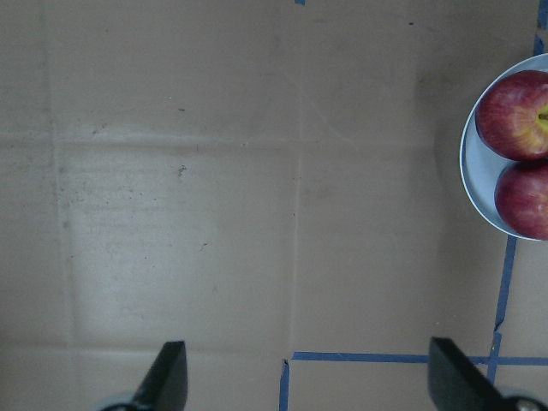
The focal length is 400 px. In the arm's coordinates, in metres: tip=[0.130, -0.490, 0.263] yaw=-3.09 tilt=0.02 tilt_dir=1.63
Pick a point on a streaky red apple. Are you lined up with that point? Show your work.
Streaky red apple: at (512, 110)
Spot straight below the gripper: (289, 231)
Offset right in the picture ≈ 0.185 m
Offset up in the picture ≈ 0.110 m
Picture right, in the arm's axes = (cos(yaw), sin(yaw)) = (cos(-3.09), sin(-3.09)) = (-0.999, -0.052)
Picture up, in the arm's axes = (-sin(yaw), cos(yaw)) = (0.052, -0.999)
Move = offset right × picture right + offset up × picture up = 0.185 × (-0.999, -0.052) + 0.110 × (0.052, -0.999) = (-0.179, -0.120) m
New position = tip + move = (0.130, -0.490) + (-0.179, -0.120) = (-0.049, -0.610) m
Length of the move = √((-0.179)² + (-0.120)²) = 0.216 m
Lined up (within 0.02 m)? 0.216 ≥ 0.02, so no
